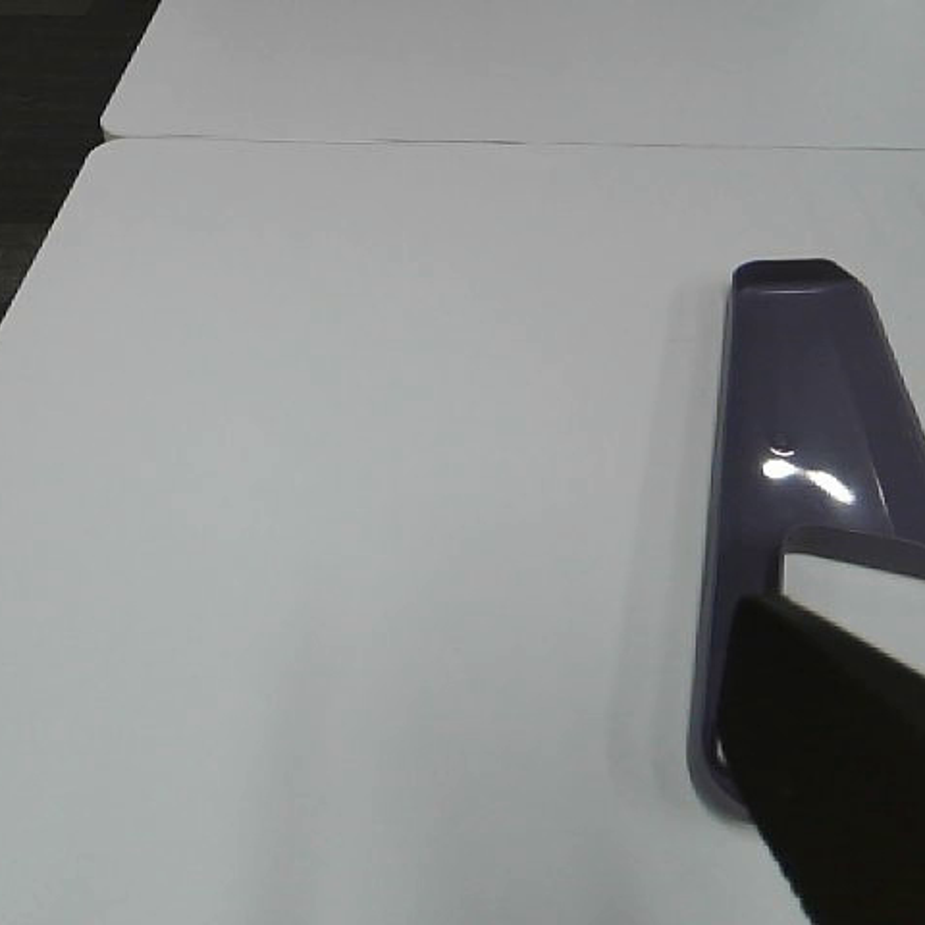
<question>fingertips to the dustpan located at (823, 482) under 200 mm? Answer yes or no.</question>
<answer>no</answer>
